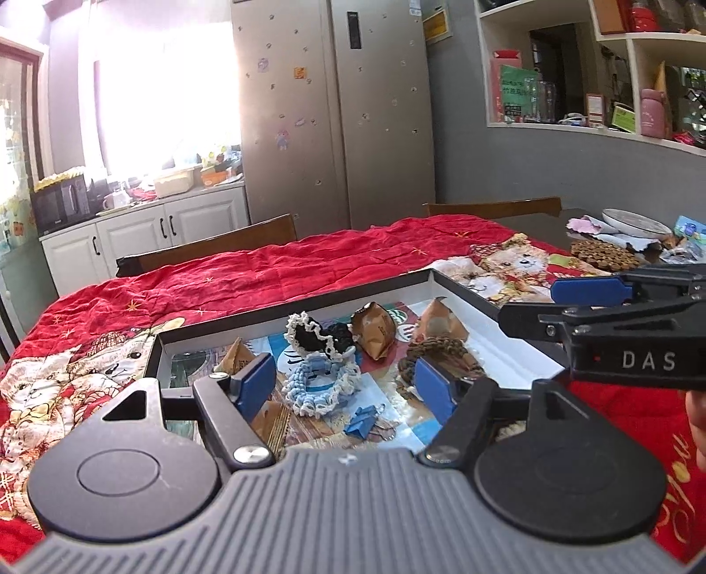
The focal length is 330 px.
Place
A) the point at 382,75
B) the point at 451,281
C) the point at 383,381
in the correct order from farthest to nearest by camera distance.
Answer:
the point at 382,75, the point at 451,281, the point at 383,381

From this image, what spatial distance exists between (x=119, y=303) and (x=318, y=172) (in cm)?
110.1

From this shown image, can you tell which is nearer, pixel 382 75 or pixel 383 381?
pixel 383 381

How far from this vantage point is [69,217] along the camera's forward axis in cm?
135.1

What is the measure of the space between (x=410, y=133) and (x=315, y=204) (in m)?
0.571

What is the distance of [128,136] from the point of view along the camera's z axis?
5.534 feet

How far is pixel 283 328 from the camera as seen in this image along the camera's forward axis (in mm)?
335

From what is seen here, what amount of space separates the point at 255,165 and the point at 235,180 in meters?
0.456

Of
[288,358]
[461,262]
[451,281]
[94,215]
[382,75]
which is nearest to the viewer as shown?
[288,358]

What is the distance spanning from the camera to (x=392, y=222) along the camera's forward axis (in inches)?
61.15

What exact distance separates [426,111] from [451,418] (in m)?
1.630

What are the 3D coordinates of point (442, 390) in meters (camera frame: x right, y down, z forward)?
(0.035, 0.041, 0.114)

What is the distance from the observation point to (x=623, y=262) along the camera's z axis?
0.443 m

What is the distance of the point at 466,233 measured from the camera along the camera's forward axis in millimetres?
589

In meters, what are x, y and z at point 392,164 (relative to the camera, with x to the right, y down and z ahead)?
(0.206, -0.543, 1.465)

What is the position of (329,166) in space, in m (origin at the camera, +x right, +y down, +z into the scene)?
(-0.086, -0.500, 1.385)

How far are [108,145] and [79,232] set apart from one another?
2.304 feet

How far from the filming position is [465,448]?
6.1cm

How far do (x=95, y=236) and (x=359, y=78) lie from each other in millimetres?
1616

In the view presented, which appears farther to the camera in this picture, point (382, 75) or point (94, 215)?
point (94, 215)

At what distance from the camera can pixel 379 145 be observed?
55.62 inches

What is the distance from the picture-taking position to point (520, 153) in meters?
1.075
